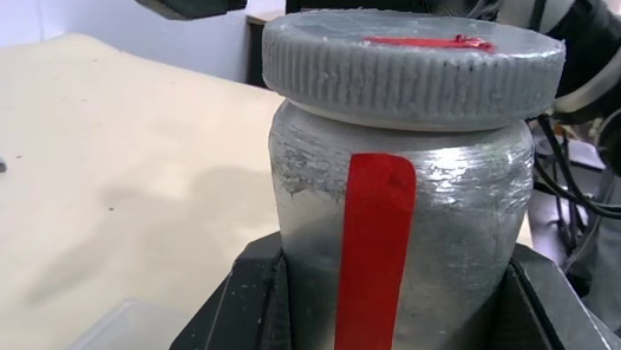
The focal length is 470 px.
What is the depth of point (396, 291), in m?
0.069
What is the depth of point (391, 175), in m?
0.063
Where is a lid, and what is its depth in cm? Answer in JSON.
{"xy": [413, 63], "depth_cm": 5.9}
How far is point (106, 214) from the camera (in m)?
0.358
